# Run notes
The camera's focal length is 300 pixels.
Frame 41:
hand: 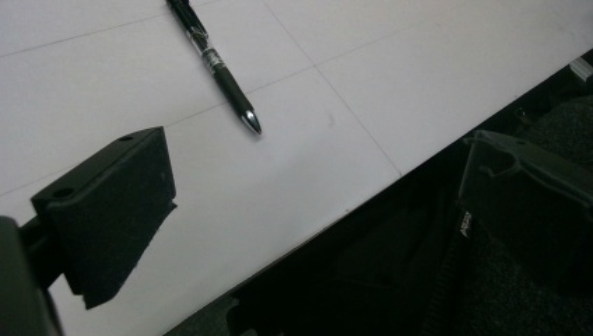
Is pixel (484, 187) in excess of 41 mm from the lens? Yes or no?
yes
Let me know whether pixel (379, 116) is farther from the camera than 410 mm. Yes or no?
no
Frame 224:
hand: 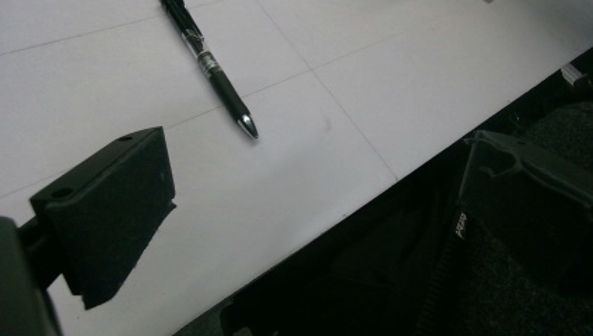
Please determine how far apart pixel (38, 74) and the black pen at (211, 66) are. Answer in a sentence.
That's roughly 105 mm.
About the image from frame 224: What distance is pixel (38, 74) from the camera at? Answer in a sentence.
It's about 187 mm away.
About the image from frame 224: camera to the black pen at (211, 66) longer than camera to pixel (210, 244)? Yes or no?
yes
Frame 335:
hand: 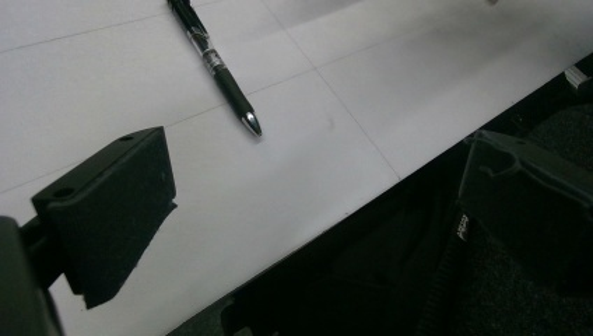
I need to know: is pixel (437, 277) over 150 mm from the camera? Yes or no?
yes
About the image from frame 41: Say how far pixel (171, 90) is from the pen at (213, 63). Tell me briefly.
roughly 34 mm
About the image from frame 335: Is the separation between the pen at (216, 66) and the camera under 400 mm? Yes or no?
yes
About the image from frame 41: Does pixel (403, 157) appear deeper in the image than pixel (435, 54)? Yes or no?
no
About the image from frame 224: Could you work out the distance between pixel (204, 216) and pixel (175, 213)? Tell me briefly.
About 16 mm.
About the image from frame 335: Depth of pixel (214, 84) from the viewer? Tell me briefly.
Maybe 212 mm.
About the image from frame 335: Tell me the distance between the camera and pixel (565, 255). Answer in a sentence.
I'd say 62 mm.
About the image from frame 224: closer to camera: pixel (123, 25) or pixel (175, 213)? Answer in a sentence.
The nearer one is pixel (175, 213).
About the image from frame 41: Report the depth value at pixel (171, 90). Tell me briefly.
About 204 mm from the camera.
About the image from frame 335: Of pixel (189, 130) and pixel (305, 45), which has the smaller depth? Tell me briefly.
Closer: pixel (189, 130)
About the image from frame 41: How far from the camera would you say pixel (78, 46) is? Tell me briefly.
About 205 mm from the camera.
